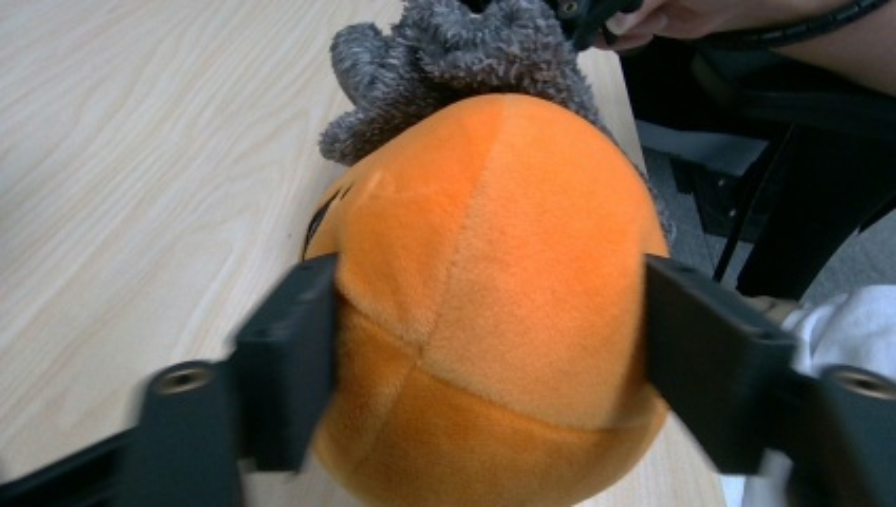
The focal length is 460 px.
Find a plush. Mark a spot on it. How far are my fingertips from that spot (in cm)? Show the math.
Where the fingertips would meet: at (487, 284), depth ≈ 11.4 cm
Plush: at (487, 218), depth ≈ 8.4 cm
Ahead = object depth - fingertip depth = 8.4 - 11.4 = -3.0 cm
Right of the fingertips ≈ -0.2 cm
Down from the fingertips ≈ -1.4 cm
Total distance = √(ahead² + right² + down²) = √((-3.0)² + (-0.2)² + (-1.4)²) = 3.3 cm
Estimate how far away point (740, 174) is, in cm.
141.8
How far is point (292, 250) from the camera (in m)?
0.232
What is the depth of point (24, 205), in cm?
22.9
